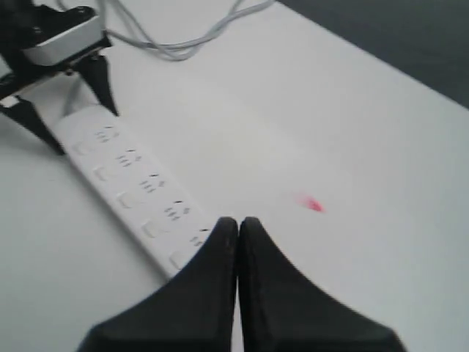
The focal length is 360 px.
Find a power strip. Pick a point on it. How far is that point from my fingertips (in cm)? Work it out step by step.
Where the fingertips would meet: at (238, 261), depth ≈ 12.0 cm
Power strip: at (158, 213), depth ≈ 37.8 cm
Forward = object depth - fingertip depth = 37.8 - 12.0 = 25.8 cm
Right of the fingertips ≈ -8.0 cm
Down from the fingertips ≈ 2.2 cm
Straight-line distance = √(forward² + right² + down²) = √(25.8² + (-8.0)² + 2.2²) = 27.1 cm
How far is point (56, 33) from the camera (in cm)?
32.2
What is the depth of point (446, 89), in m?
0.817
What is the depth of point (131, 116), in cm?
47.6
